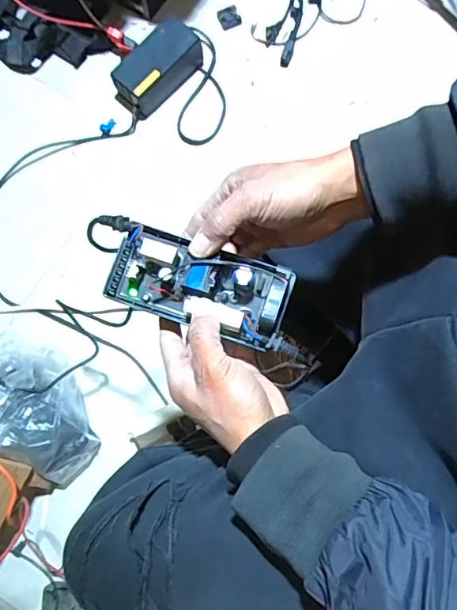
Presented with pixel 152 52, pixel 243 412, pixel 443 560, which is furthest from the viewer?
pixel 152 52

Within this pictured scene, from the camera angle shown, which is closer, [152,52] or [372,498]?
[372,498]

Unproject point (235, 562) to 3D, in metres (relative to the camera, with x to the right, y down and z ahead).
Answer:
(0.005, 0.205, 0.372)

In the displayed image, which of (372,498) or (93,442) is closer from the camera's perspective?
(372,498)

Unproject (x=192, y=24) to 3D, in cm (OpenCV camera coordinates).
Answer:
(-6.7, -52.8, 96.0)

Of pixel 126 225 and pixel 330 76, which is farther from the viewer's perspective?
pixel 330 76

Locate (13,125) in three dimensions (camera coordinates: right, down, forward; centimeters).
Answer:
(-40.4, -33.5, 95.2)

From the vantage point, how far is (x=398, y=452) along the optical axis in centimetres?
37.2

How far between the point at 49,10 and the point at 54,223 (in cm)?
39.0

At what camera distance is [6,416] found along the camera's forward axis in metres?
0.735

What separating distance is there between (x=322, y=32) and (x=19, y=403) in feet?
2.858

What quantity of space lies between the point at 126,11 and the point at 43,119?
0.853ft

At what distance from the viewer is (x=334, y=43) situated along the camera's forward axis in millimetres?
966

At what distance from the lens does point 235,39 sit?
96.8 centimetres

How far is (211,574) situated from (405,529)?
162 mm

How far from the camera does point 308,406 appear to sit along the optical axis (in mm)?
423

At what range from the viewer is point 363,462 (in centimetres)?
37.4

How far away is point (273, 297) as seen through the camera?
0.393 metres

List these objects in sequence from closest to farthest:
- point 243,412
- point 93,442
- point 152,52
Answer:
point 243,412 → point 93,442 → point 152,52

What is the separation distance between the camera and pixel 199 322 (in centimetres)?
37.9

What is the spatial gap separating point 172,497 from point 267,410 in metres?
0.117

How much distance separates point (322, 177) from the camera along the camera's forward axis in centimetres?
37.5

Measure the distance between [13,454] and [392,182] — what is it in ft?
2.132
